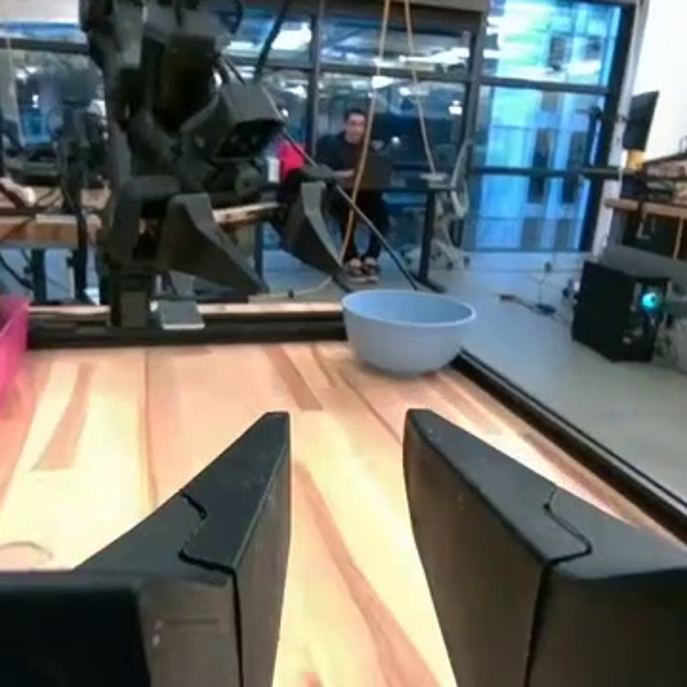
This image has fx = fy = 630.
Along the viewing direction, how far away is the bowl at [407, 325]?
roughly 0.642 m

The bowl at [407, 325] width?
roughly 0.126 m

